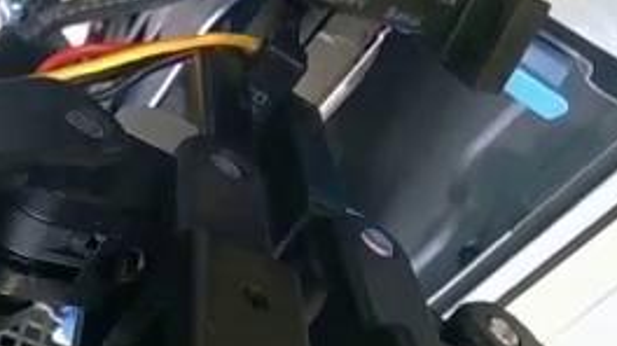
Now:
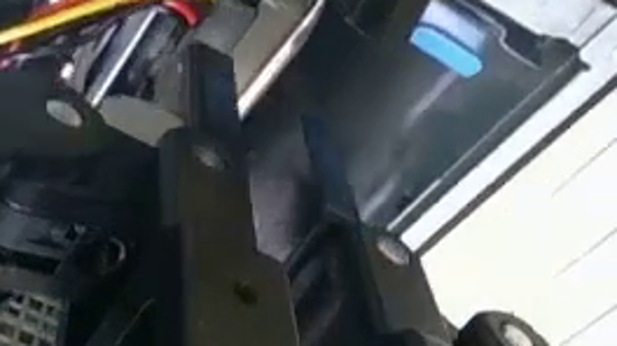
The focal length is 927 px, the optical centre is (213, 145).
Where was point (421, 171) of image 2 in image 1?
[485, 218]
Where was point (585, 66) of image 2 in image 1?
out of view
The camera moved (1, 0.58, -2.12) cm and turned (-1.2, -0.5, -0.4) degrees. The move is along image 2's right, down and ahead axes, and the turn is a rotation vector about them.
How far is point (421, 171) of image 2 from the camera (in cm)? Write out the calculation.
Same point in image 1: (485, 218)
Lens distortion: small
Corrected for the turn = (485, 218) rotated by (1.2, 0.5, 0.4) degrees = (493, 201)
Parallax in x = 493 - 421 = 72 px
Pixels from centre = 493 - 213 = 280 px
Depth = (focal length * move right - pixels from centre * move ahead) / parallax = (927 * 1 - 280 * (-2.12)) / 72 = (927 - (-593.6)) / 72 = 1520.6 / 72 = 21.1 cm
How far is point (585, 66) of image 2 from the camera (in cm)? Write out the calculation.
Same point in image 1: out of view, so can't triangulate
Estimated depth ~ 16.6 cm
